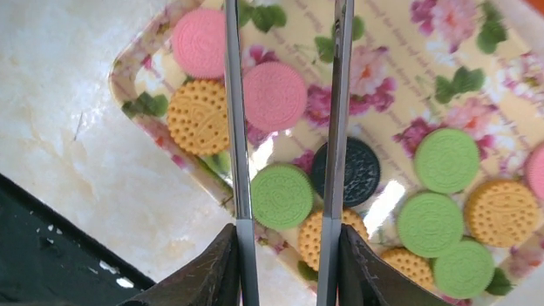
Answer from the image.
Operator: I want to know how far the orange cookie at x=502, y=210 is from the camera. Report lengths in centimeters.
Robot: Approx. 25.7 centimeters
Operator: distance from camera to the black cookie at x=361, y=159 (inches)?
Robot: Approx. 9.9 inches
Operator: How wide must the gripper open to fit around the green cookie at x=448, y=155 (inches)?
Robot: Approx. 1.7 inches
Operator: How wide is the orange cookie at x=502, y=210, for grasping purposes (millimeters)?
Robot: Approx. 50 millimeters
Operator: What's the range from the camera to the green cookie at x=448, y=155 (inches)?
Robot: Approx. 10.0 inches
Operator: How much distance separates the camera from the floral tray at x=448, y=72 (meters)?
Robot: Approx. 0.253 meters
